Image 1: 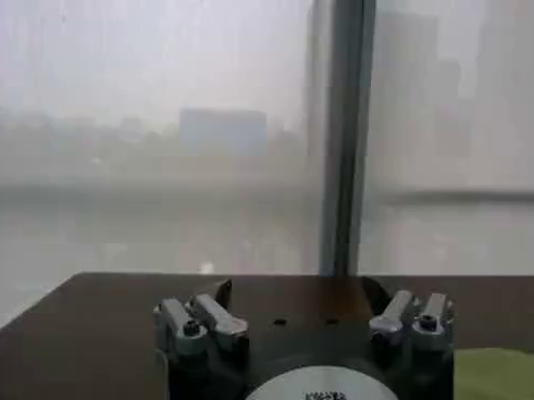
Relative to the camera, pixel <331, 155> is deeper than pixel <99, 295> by 7 cm.
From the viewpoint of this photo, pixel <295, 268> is 55 cm away.
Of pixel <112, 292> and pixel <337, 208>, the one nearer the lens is pixel <112, 292>.
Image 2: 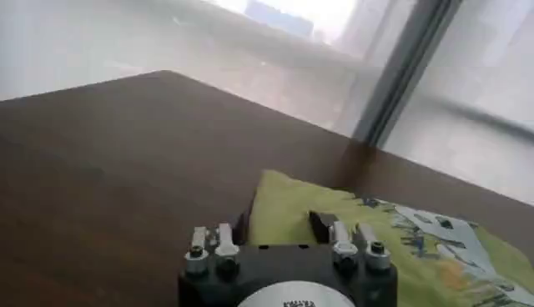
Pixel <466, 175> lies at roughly 68 cm from the camera.
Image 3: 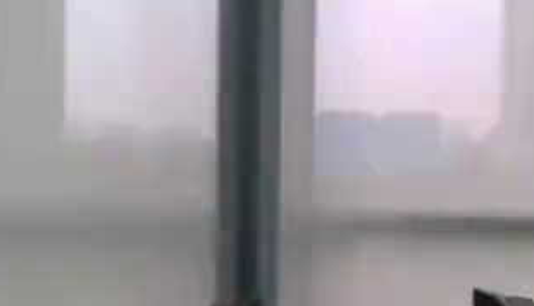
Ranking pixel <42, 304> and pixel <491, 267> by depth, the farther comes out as pixel <42, 304>.
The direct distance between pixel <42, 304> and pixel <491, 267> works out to 47 cm.
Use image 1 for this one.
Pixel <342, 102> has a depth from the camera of 50 cm.
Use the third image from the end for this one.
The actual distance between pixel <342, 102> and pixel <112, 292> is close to 39 cm.
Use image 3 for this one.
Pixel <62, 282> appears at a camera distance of 62 cm.
